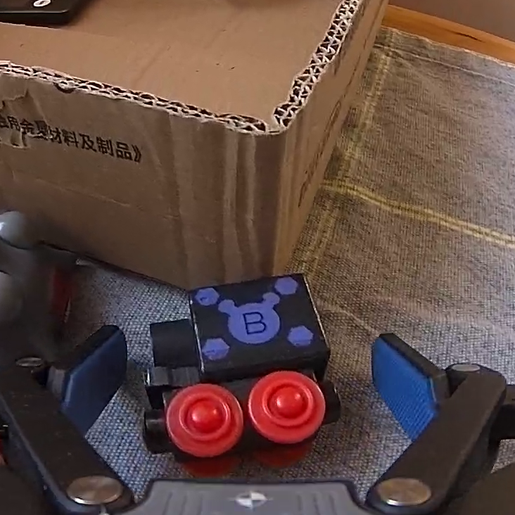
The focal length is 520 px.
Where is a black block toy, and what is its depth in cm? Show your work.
Location: (238, 374)
Edge pixels: (147, 391), (328, 362)
Size in pixels = √((328 − 147)² + (391 − 362)²) = 183 px
Real size ≈ 4.6 cm
Depth = focal length × real size / size in pixels = 520 × 4.6 / 183 = 13.1 cm
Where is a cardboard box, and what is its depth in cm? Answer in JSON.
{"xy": [168, 129], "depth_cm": 12.3}
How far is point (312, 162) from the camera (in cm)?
16.2
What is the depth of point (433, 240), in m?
0.20
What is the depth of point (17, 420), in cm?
7.0
